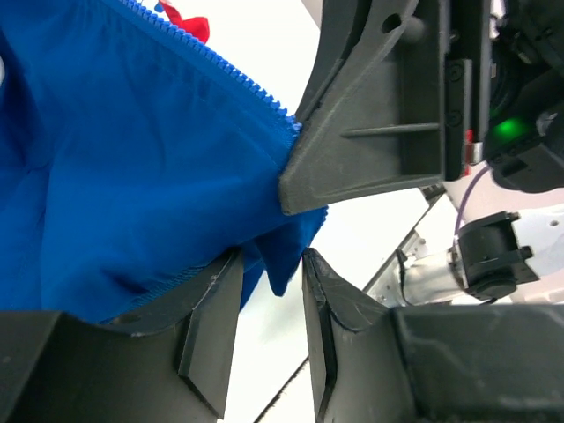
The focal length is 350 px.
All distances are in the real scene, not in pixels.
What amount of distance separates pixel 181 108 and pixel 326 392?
10.9cm

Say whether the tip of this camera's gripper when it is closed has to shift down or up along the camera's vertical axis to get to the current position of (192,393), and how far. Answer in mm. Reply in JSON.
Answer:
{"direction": "down", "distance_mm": 22}

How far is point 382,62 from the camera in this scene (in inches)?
5.24

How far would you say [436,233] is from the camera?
0.630 metres

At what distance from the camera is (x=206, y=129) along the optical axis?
0.127m

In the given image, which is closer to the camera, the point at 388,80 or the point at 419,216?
the point at 388,80

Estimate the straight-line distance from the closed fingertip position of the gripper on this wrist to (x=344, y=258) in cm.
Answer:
30.5

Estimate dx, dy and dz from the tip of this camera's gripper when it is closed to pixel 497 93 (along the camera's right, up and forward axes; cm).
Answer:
(13.1, 8.8, 5.0)

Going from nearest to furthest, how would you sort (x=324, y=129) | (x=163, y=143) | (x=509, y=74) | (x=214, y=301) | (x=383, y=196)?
1. (x=214, y=301)
2. (x=324, y=129)
3. (x=163, y=143)
4. (x=509, y=74)
5. (x=383, y=196)

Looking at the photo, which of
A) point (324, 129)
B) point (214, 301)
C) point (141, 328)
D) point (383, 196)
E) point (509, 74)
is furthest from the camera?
point (383, 196)

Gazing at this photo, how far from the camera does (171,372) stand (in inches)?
2.38

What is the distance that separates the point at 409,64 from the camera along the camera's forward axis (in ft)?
0.458

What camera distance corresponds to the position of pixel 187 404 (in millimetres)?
73

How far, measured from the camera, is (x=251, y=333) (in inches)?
12.36

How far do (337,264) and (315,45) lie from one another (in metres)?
0.433

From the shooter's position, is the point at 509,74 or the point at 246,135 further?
the point at 509,74

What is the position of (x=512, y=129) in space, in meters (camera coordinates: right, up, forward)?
(0.145, 0.055, 0.217)

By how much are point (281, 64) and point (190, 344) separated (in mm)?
531

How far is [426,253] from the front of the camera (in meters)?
0.564

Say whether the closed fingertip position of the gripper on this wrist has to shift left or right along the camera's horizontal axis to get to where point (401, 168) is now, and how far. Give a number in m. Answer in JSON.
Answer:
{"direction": "right", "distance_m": 0.055}

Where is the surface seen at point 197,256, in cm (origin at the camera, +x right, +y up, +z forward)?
(-3.4, -1.6, 13.6)

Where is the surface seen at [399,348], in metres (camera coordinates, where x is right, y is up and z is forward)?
(0.011, -0.012, 0.032)

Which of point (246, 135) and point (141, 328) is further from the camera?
point (246, 135)

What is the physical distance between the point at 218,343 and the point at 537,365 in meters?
0.081

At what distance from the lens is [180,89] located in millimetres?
128

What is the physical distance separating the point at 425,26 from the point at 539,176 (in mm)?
155
